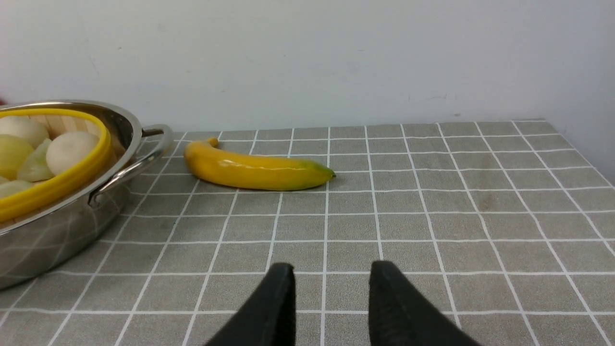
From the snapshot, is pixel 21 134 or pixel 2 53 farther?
pixel 2 53

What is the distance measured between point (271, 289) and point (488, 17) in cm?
50.8

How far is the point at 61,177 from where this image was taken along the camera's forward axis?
362 millimetres

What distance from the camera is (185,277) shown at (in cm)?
36.3

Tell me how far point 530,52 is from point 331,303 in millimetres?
405

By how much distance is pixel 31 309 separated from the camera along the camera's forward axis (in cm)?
34.4

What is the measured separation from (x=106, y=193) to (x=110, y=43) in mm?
254

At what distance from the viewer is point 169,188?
47.9cm

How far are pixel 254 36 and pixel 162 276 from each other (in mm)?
308

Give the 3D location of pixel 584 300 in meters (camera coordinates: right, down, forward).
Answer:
(0.192, 0.086, 0.313)

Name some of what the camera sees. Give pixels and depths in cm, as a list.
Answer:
- pot [58, 231]: 35.3 cm

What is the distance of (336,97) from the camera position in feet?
1.879

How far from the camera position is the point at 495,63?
53.9 centimetres

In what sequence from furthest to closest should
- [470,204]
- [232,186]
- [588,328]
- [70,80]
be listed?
1. [70,80]
2. [232,186]
3. [470,204]
4. [588,328]

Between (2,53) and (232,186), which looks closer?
(232,186)

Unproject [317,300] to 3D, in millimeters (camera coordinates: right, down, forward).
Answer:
(1, 90, 330)

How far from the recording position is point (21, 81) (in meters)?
0.572

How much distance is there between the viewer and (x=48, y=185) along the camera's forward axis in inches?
13.85
